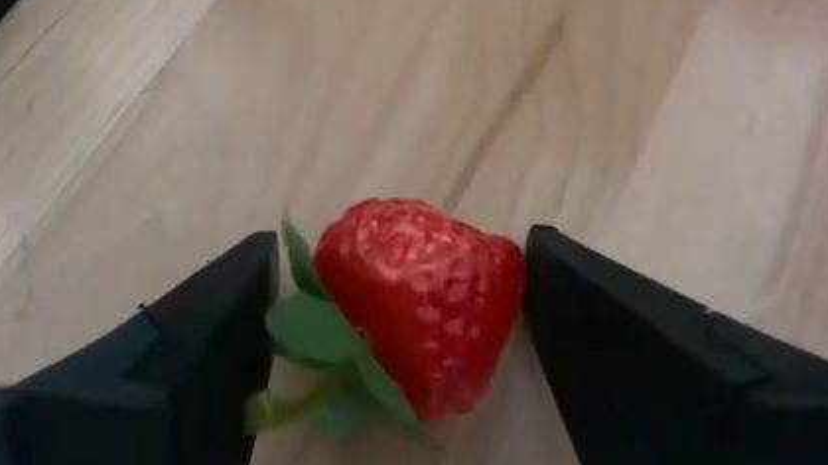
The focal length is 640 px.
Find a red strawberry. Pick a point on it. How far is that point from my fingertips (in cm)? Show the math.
Where the fingertips would meet: pixel (398, 256), depth ≈ 10.9 cm
Red strawberry: pixel (420, 274), depth ≈ 8.5 cm
Forward = object depth − fingertip depth = 8.5 − 10.9 = -2.4 cm
Right of the fingertips ≈ 0.1 cm
Down from the fingertips ≈ -0.2 cm
Total distance = √(forward² + right² + down²) = √((-2.4)² + 0.1² + (-0.2)²) = 2.4 cm
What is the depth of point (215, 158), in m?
0.125
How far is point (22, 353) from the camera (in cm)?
11.2
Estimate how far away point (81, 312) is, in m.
0.115
